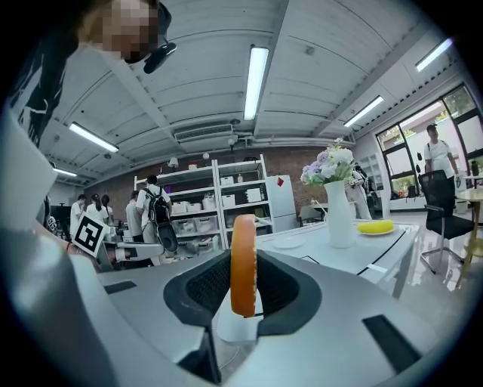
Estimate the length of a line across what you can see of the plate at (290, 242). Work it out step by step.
Real span ≈ 15.5 cm
Edges: (272, 244), (305, 240)
Span in pixels = √((305 - 272)² + (244 - 240)²) = 33 px
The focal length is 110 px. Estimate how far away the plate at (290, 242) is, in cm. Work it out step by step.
Depth = focal length × real span / span in pixels = 110 × 15.5 / 33 = 51.7 cm
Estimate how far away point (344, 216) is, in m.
0.315
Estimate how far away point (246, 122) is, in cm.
243.3
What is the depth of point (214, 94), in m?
1.557
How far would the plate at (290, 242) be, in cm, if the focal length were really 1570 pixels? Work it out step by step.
Depth = focal length × real span / span in pixels = 1570 × 15.5 / 33 = 737.4 cm
